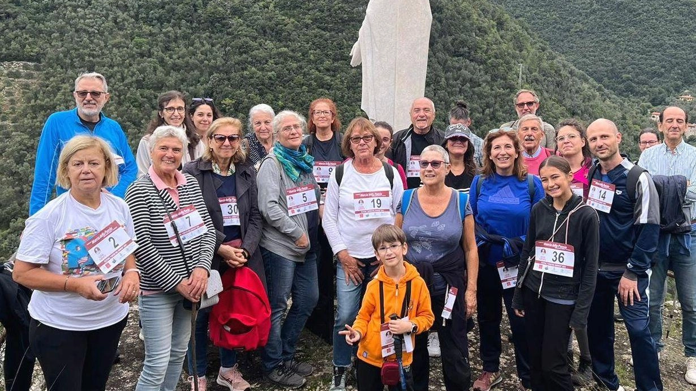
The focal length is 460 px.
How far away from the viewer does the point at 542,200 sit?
2561 millimetres

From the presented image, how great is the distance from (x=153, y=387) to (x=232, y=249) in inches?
32.0

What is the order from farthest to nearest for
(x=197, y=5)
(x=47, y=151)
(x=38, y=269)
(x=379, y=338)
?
(x=197, y=5) > (x=47, y=151) > (x=379, y=338) > (x=38, y=269)

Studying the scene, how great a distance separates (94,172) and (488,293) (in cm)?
231

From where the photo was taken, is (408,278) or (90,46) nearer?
(408,278)

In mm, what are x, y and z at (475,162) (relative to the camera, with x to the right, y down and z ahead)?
(885, -229, 3215)

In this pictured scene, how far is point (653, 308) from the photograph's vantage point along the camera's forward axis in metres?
3.36

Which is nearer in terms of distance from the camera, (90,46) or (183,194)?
(183,194)

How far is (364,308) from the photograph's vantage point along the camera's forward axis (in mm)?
2318

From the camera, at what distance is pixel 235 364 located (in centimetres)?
296

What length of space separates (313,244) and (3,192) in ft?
28.1

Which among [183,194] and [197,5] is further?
[197,5]

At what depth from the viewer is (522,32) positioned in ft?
54.8

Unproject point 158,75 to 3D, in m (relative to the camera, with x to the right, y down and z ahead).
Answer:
(-5.32, -3.37, 12.96)

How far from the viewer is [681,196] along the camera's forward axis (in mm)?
2990

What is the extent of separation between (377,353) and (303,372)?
0.98 metres

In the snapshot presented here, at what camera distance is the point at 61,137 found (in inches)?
114

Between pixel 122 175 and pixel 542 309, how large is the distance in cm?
275

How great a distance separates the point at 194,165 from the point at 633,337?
2.86 m

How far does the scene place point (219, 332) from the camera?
108 inches

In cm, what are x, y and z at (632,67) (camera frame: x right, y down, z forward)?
(1370, -619, 2222)

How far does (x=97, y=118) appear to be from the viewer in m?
3.01

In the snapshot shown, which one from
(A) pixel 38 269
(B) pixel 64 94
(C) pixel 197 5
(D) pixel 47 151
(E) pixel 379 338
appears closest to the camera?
(A) pixel 38 269
